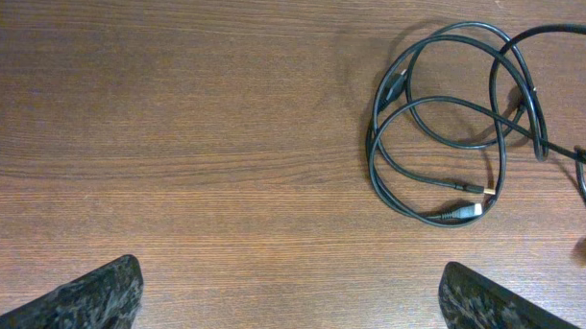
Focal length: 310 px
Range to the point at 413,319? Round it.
31 cm
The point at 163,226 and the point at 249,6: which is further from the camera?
the point at 249,6
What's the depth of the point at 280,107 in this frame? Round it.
34 cm
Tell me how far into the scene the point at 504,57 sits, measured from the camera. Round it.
36 cm
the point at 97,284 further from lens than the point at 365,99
nope
